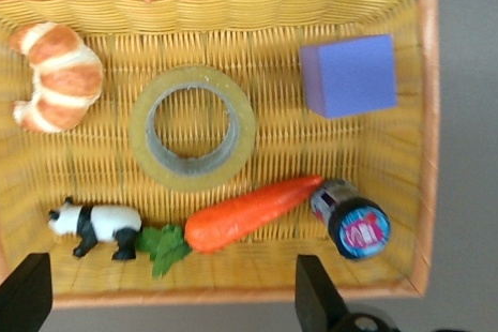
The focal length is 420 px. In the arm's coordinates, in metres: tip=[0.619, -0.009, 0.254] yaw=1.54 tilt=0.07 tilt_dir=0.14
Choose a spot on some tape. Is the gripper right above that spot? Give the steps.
Tape: pixel (182, 174)
Spot straight below the gripper: (186, 146)
Gap right in the picture ≈ -0.003 m
Gap up in the picture ≈ -0.015 m
Picture right, in the arm's axes = (cos(yaw), sin(yaw)) = (cos(1.54), sin(1.54)) = (0.031, 1.000)
Picture up, in the arm's axes = (-sin(yaw), cos(yaw)) = (-1.000, 0.031)
Move = gap right · picture right + gap up · picture up = -0.003 · (0.031, 1.000) + (-0.015) · (-1.000, 0.031) = (0.015, -0.003) m
Goal = tip + move = (0.619, -0.009) + (0.015, -0.003) = (0.634, -0.012) m
Length of the move = √(0.015² + (-0.003)²) = 0.015 m
Lined up (within 0.02 m)? 0.015 < 0.02, so yes
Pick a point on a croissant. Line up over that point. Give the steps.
Croissant: pixel (65, 66)
Spot straight below the gripper: (186, 146)
Gap right in the picture ≈ -0.099 m
Gap up in the picture ≈ 0.082 m
Picture right, in the arm's axes = (cos(yaw), sin(yaw)) = (cos(1.54), sin(1.54)) = (0.031, 1.000)
Picture up, in the arm's axes = (-sin(yaw), cos(yaw)) = (-1.000, 0.031)
Move = gap right · picture right + gap up · picture up = -0.099 · (0.031, 1.000) + 0.082 · (-1.000, 0.031) = (-0.085, -0.096) m
Goal = tip + move = (0.619, -0.009) + (-0.085, -0.096) = (0.534, -0.105) m
Length of the move = √((-0.085)² + (-0.096)²) = 0.128 m
Already lined up (within 0.02 m)? 0.128 ≥ 0.02, so no
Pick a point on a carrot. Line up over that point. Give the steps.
Carrot: pixel (221, 224)
Spot straight below the gripper: (186, 146)
Gap right in the picture ≈ 0.032 m
Gap up in the picture ≈ -0.069 m
Picture right, in the arm's axes = (cos(yaw), sin(yaw)) = (cos(1.54), sin(1.54)) = (0.031, 1.000)
Picture up, in the arm's axes = (-sin(yaw), cos(yaw)) = (-1.000, 0.031)
Move = gap right · picture right + gap up · picture up = 0.032 · (0.031, 1.000) + (-0.069) · (-1.000, 0.031) = (0.070, 0.030) m
Goal = tip + move = (0.619, -0.009) + (0.070, 0.030) = (0.689, 0.021) m
Length of the move = √(0.070² + 0.030²) = 0.076 m
Already lined up (within 0.02 m)? 0.076 ≥ 0.02, so no
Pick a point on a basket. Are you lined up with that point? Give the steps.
Basket: pixel (244, 27)
Spot straight below the gripper: (186, 146)
Gap right in the picture ≈ 0.057 m
Gap up in the picture ≈ 0.115 m
Picture right, in the arm's axes = (cos(yaw), sin(yaw)) = (cos(1.54), sin(1.54)) = (0.031, 1.000)
Picture up, in the arm's axes = (-sin(yaw), cos(yaw)) = (-1.000, 0.031)
Move = gap right · picture right + gap up · picture up = 0.057 · (0.031, 1.000) + 0.115 · (-1.000, 0.031) = (-0.113, 0.061) m
Goal = tip + move = (0.619, -0.009) + (-0.113, 0.061) = (0.506, 0.052) m
Length of the move = √((-0.113)² + 0.061²) = 0.128 m
Lined up (within 0.02 m)? 0.128 ≥ 0.02, so no
